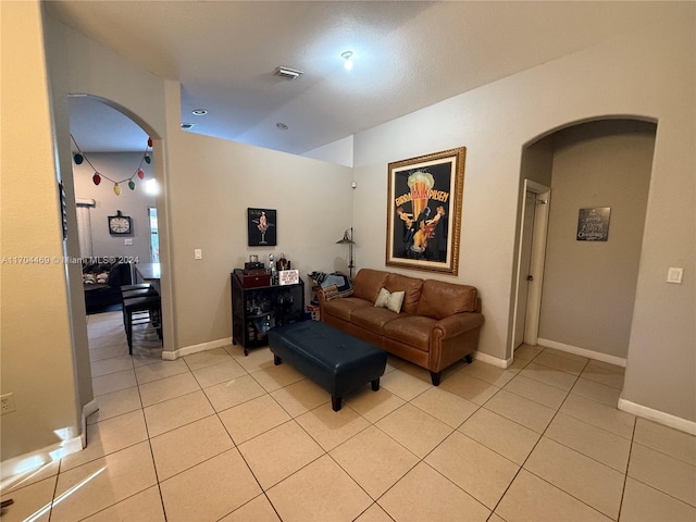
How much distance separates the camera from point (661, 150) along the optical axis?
218 centimetres

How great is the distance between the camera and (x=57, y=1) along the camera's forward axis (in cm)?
194

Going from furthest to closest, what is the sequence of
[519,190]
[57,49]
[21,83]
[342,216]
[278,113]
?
1. [342,216]
2. [278,113]
3. [519,190]
4. [57,49]
5. [21,83]

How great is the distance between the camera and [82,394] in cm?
221

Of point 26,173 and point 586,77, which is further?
point 586,77

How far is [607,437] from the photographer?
211cm

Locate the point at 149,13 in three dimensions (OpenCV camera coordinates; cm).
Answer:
(-149, -185, 209)

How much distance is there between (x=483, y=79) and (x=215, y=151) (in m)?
3.13

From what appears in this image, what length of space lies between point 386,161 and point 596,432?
3754mm

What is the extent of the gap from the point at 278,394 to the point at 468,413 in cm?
168

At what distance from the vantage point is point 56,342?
1798 mm

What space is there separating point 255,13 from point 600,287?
4499 mm

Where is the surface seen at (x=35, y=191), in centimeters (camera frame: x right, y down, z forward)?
(-189, -42, 168)

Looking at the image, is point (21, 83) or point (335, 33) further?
point (335, 33)

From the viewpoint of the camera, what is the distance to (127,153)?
627cm

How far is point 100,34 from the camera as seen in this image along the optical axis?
230 cm

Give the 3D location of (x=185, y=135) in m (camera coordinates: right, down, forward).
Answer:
(-1.83, -1.41, 3.13)

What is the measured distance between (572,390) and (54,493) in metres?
4.04

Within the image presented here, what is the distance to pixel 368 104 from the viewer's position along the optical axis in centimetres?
361

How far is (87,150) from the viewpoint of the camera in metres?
5.85

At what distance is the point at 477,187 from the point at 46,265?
383cm

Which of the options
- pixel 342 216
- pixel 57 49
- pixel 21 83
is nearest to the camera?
pixel 21 83
